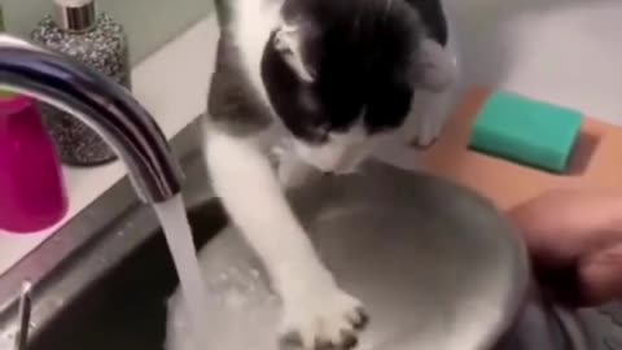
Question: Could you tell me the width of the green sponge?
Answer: 0.06 m

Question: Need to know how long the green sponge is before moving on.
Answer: 0.09 m

